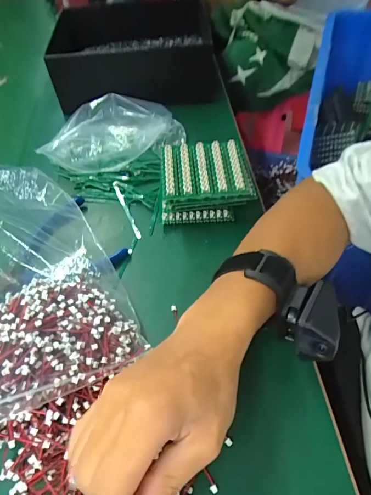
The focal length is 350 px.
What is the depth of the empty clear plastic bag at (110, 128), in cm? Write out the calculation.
Edge pixels: (48, 158), (167, 110)
Actual span ≈ 16.3 cm
Span in pixels = √((167 - 48)² + (158 - 110)²) = 128 px
Depth = focal length · actual span / span in pixels = 350 · 16.3 / 128 = 44.6 cm
